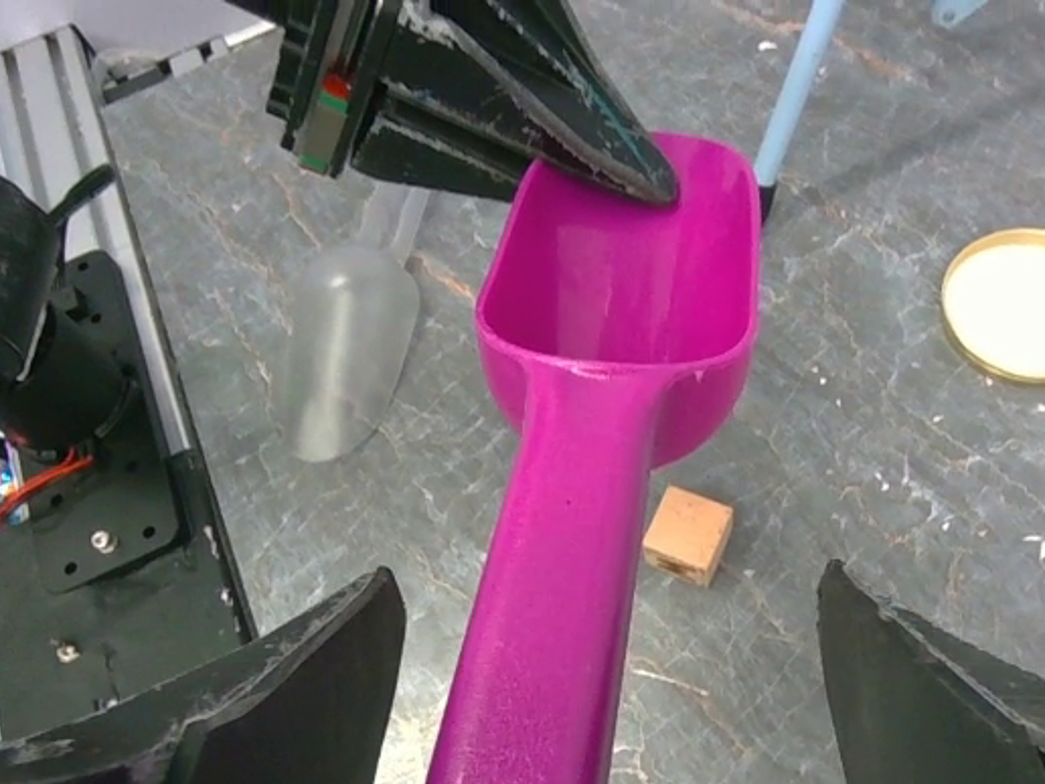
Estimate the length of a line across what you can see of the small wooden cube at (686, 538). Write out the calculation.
Actual size: about 3.6 cm
Opposite edges: (672, 574), (703, 497)
Apparent size = sqrt((703 - 672)^2 + (574 - 497)^2) = 83 px
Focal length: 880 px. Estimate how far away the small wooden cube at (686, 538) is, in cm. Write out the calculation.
Distance from the camera = focal length * actual size / apparent size = 880 * 3.6 / 83 = 38.2 cm
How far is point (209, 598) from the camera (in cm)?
40.9
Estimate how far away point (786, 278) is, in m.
0.449
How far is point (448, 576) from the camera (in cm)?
40.4
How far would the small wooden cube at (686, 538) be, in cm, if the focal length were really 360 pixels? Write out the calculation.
Distance from the camera = focal length * actual size / apparent size = 360 * 3.6 / 83 = 15.6 cm
